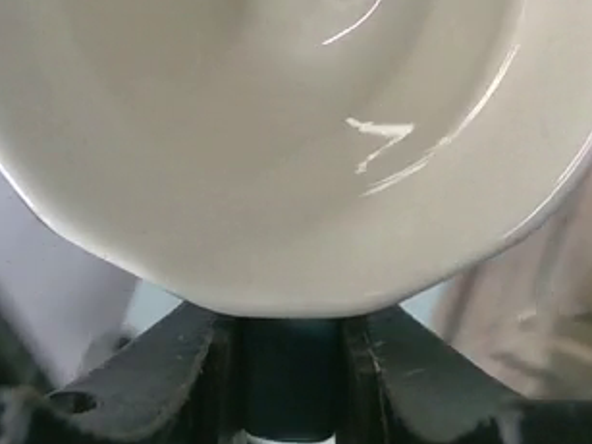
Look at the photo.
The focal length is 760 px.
How far into the scene is the surface at [159, 95], counting from the camera?
(A) 10.3 cm
(B) 5.0 cm
(C) 1.1 cm
(D) 2.4 cm
-> A
how far away is the surface at [324, 333] from the camera in this shot
(A) 11.1 cm
(B) 2.6 cm
(C) 5.3 cm
(D) 1.2 cm
-> A
What's the spatial distance between the surface at [159, 95] and the surface at [282, 369]?
(A) 21.0 cm
(B) 4.4 cm
(C) 45.7 cm
(D) 9.6 cm
-> B
i need the depth for the surface at [355, 197]
(A) 20.8 cm
(B) 9.9 cm
(C) 14.3 cm
-> B
i need the depth for the surface at [338, 153]
(A) 23.4 cm
(B) 35.2 cm
(C) 15.5 cm
(D) 10.3 cm
-> D
